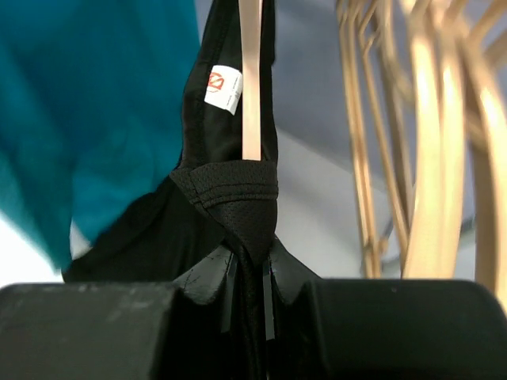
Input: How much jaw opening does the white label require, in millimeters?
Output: about 15 millimetres
